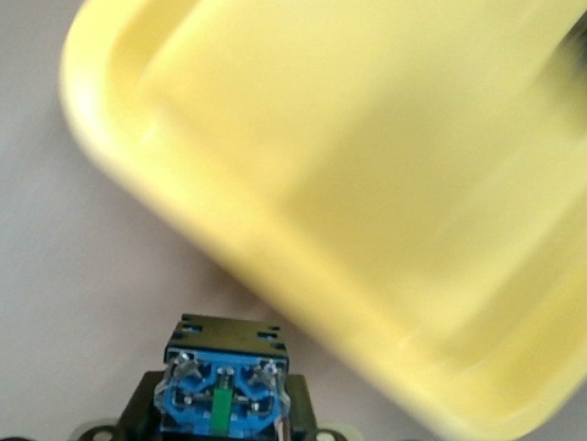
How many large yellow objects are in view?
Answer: Just one.
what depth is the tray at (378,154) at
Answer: 216 millimeters
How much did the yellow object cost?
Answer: Can't tell from the photo.
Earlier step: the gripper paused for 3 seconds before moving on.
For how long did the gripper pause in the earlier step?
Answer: It paused for 3 seconds.
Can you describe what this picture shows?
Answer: A blurry yellow plastic tray with rounded corners sits on a plain greyish surface, with a blue and black gripper part at the bottom of the frame.
